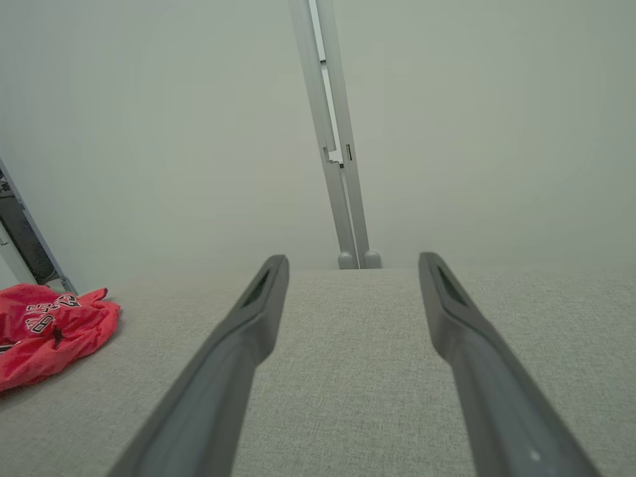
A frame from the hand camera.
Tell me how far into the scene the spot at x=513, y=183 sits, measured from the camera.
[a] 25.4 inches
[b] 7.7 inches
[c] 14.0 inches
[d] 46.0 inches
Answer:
[a]
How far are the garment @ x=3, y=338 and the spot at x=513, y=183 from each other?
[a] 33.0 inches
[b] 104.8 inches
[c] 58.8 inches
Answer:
[a]
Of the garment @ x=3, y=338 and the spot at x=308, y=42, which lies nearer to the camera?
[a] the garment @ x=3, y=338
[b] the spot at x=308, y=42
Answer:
[a]
